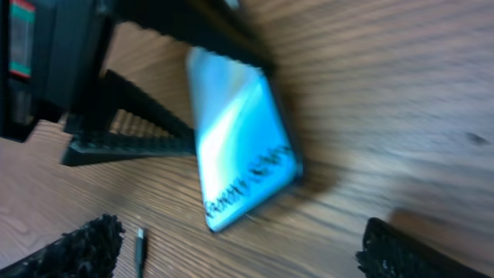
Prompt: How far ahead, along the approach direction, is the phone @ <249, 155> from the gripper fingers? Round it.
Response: 0.03 metres

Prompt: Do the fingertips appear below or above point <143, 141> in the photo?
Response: below

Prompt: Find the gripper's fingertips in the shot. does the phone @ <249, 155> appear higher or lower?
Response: higher

